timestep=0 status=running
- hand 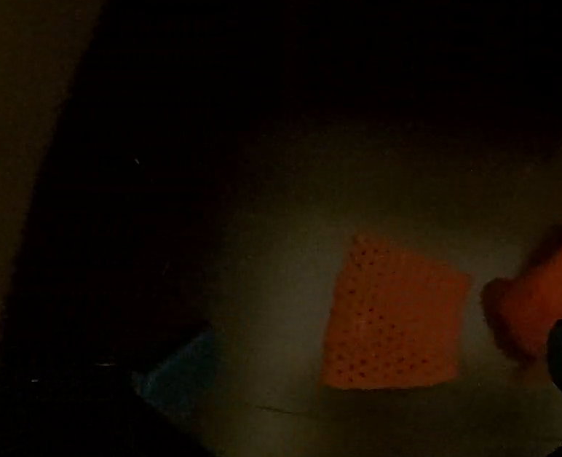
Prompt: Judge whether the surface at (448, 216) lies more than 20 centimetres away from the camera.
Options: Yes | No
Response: Yes

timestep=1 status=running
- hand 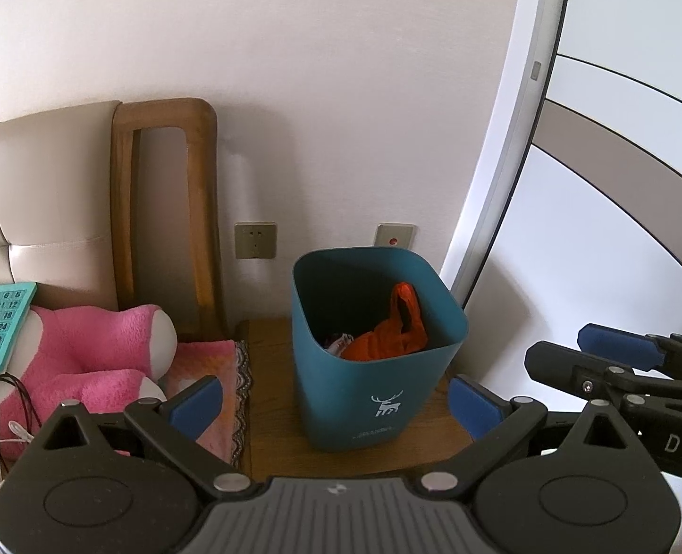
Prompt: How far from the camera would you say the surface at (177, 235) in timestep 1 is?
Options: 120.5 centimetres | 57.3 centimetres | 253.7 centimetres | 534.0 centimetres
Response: 57.3 centimetres

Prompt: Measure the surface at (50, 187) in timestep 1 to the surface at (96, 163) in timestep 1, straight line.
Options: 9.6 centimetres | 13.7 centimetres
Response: 9.6 centimetres

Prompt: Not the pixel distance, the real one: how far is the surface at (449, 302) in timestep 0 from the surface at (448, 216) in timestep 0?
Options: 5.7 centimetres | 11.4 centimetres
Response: 5.7 centimetres

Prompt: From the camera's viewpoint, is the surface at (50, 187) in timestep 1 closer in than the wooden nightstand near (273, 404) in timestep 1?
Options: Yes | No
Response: Yes

